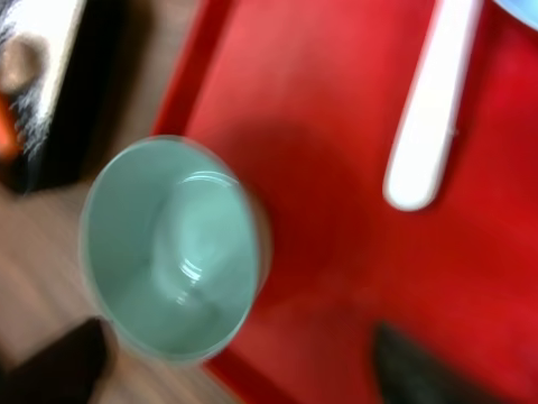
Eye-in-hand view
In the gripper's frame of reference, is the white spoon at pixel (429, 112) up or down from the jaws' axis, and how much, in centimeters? In the tool frame, the vertical correction needed to align with the white spoon at pixel (429, 112) is 4.1 cm up.
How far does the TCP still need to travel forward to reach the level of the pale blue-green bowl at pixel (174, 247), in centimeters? Roughly 12.4 cm.
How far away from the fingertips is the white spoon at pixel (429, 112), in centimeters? Something like 12.6 cm.
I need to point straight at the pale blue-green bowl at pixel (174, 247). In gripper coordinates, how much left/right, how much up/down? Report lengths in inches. Aligning the claw with the pale blue-green bowl at pixel (174, 247) in the end effector's frame takes 1.5 in left and 2.0 in down.
